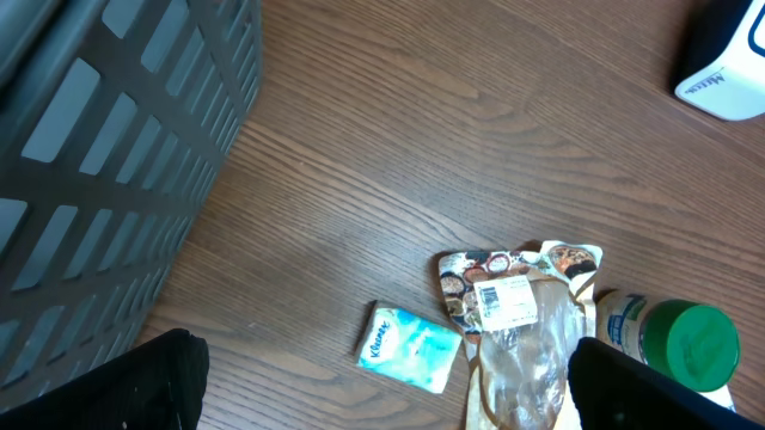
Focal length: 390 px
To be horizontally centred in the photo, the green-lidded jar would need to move left.
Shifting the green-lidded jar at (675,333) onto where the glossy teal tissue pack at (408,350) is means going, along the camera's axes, 200 millimeters left, 19 millimeters down and 21 millimeters forward.
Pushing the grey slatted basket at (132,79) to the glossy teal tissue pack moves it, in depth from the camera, farther
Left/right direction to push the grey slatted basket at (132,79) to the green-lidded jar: right.
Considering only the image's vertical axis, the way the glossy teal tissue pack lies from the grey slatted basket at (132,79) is down.
